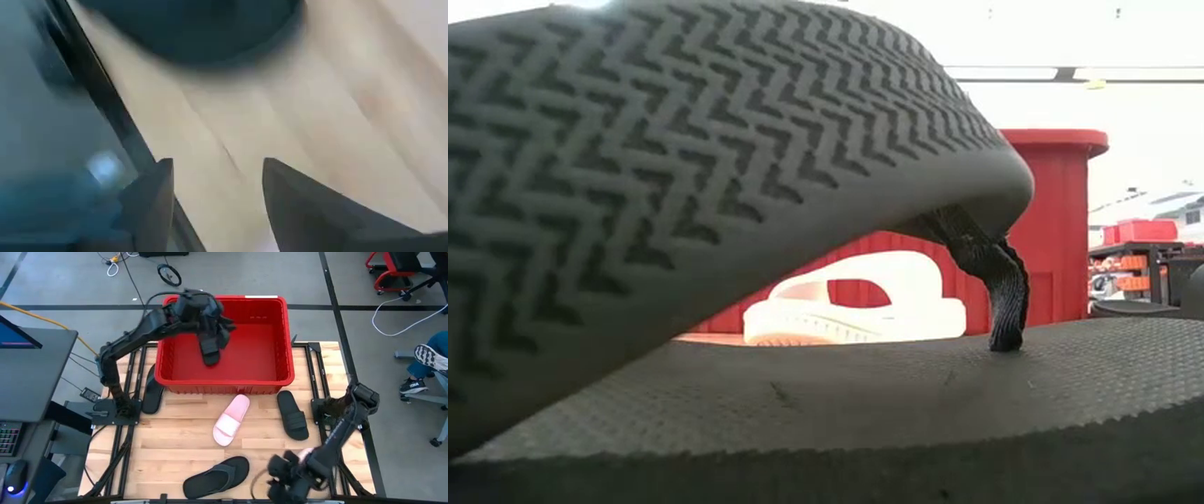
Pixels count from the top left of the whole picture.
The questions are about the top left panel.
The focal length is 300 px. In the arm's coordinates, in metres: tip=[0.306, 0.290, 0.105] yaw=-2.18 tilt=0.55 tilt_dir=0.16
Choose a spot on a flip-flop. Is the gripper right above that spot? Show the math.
Flip-flop: pixel (178, 6)
Where the gripper would land: (271, 146)
Gap right in the picture ≈ -0.060 m
Gap up in the picture ≈ 0.101 m
Picture right, in the arm's axes = (cos(yaw), sin(yaw)) = (cos(-2.18), sin(-2.18)) = (-0.572, -0.820)
Picture up, in the arm's axes = (-sin(yaw), cos(yaw)) = (0.820, -0.572)
Move = gap right × picture right + gap up × picture up = -0.060 × (-0.572, -0.820) + 0.101 × (0.820, -0.572) = (0.117, -0.009) m
Target = tip + move = (0.306, 0.290) + (0.117, -0.009) = (0.423, 0.281) m
Distance to move = √(0.117² + (-0.009)²) = 0.117 m
Lined up (within 0.02 m)? 0.117 ≥ 0.02, so no
